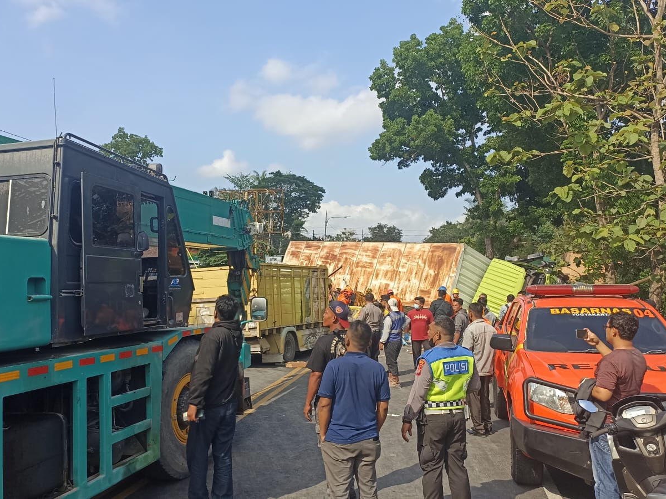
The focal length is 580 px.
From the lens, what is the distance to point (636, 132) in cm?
770

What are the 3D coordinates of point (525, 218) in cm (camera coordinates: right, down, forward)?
(923, -149, 2865)

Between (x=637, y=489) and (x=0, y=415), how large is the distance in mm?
4096

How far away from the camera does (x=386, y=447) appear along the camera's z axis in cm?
730

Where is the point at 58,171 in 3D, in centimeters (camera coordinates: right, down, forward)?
(-219, -62, 452)

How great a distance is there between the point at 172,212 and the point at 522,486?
459 centimetres

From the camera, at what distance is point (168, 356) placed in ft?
19.5

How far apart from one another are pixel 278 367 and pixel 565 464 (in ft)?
31.3

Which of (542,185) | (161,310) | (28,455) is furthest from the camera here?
(542,185)

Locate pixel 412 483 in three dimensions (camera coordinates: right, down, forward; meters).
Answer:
(0.80, 2.40, 6.01)

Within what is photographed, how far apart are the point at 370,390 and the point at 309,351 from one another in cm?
1291

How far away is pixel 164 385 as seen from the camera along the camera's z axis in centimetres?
575

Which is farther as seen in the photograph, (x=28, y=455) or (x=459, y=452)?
(x=459, y=452)

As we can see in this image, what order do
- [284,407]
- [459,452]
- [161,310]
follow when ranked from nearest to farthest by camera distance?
1. [459,452]
2. [161,310]
3. [284,407]

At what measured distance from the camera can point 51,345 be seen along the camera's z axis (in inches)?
184

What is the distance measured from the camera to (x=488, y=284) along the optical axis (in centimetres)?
2246

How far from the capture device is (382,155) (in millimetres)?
34175

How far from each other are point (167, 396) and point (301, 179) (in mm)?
63788

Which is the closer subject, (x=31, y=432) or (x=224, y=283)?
(x=31, y=432)

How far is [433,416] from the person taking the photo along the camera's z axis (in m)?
4.80

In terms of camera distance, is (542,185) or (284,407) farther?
(542,185)

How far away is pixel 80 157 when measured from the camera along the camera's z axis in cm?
475

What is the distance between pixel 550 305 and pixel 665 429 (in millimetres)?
3335
